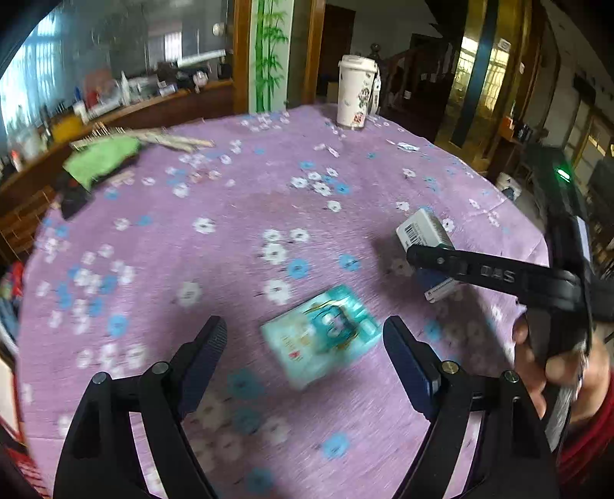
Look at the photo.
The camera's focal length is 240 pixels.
Looking at this photo, what's the depth of the box at pixel (420, 232)? (in mm) Number only.
Answer:
191
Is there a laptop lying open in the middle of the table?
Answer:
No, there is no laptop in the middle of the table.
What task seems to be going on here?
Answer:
A gripper seems to be reaching to pick up a shiny teal packet.
whats closer to the camera the point at (226, 114) or the teal tissue packet at pixel (324, 334)
Answer:
teal tissue packet at pixel (324, 334)
Please compute the straight-line distance between the tall white patterned cup at pixel (354, 96) and the spot at pixel (408, 146). (in mm) Number only.
Answer:
169
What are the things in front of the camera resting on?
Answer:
A purple tablecloth with white and blue flowers
